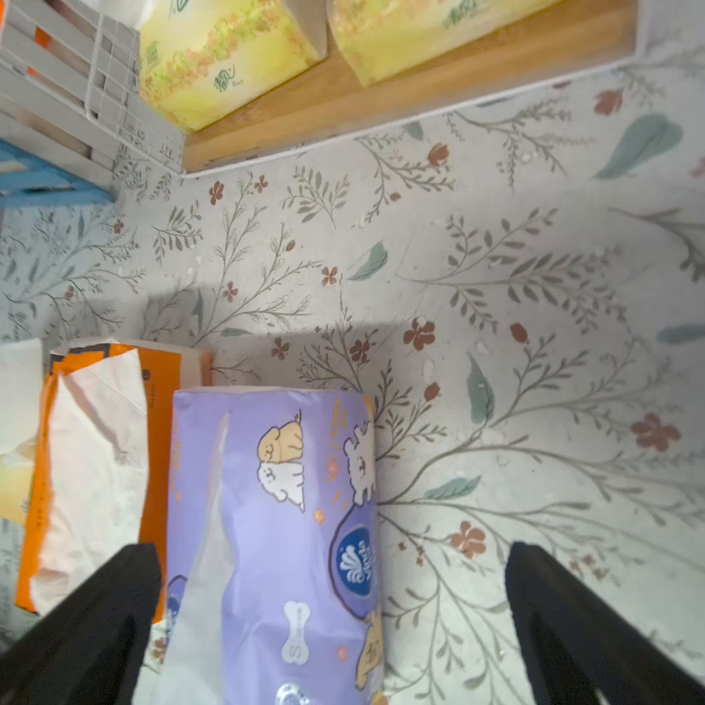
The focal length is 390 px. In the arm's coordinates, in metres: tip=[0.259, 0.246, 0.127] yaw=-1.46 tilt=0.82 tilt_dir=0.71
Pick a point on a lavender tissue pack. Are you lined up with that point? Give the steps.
Lavender tissue pack: pixel (271, 500)
Where the gripper would land if lowered straight down: (456, 498)
Offset right in the picture ≈ -0.063 m
Offset up in the picture ≈ 0.002 m
Picture right, in the arm's axes = (cos(yaw), sin(yaw)) = (cos(-1.46), sin(-1.46)) = (0.111, -0.994)
Picture up, in the arm's axes = (-sin(yaw), cos(yaw)) = (0.994, 0.111)
Move = offset right * picture right + offset up * picture up = -0.063 * (0.111, -0.994) + 0.002 * (0.994, 0.111) = (-0.005, 0.063) m
New position = tip + move = (0.259, 0.246) + (-0.005, 0.063) = (0.254, 0.309) m
Length of the move = sqrt((-0.005)^2 + 0.063^2) = 0.063 m
Lined up (within 0.02 m)? 0.063 >= 0.02, so no
